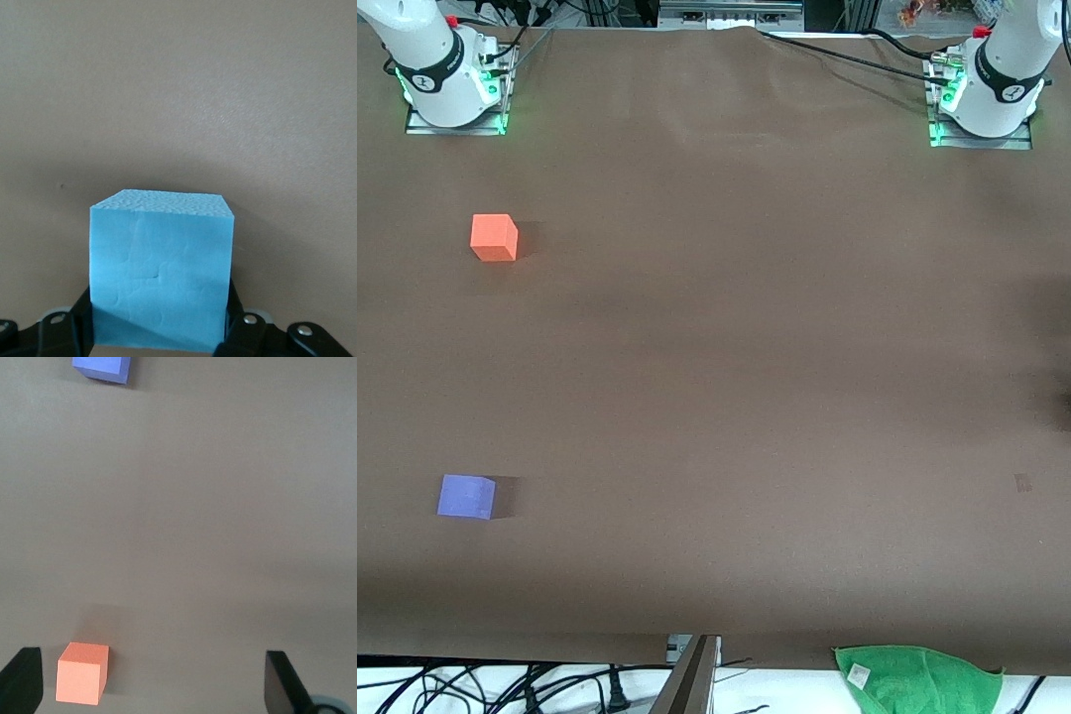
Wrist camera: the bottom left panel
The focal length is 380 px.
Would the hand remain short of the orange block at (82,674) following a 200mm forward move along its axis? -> Yes
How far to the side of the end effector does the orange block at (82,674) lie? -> Measured left/right from the fingertips, the orange block at (82,674) sits 4.9in to the left.
